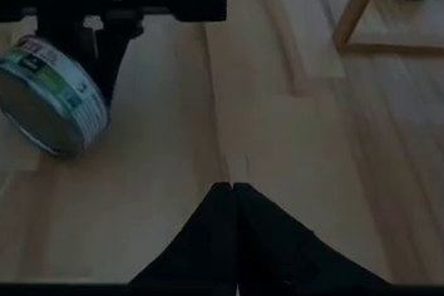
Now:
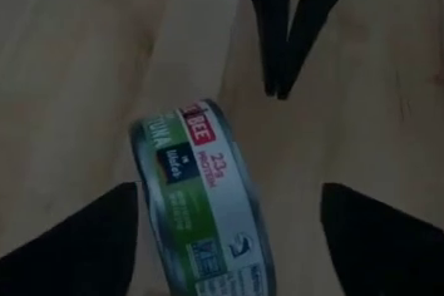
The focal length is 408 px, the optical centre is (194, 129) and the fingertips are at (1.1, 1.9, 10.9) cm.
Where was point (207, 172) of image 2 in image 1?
[49, 60]
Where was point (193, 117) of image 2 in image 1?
[24, 44]
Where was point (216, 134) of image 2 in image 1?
[43, 46]
